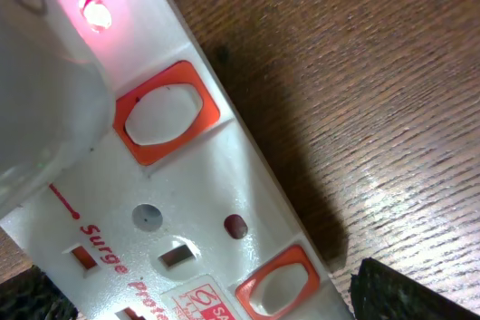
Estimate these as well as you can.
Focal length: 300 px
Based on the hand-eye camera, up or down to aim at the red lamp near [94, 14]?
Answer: Up
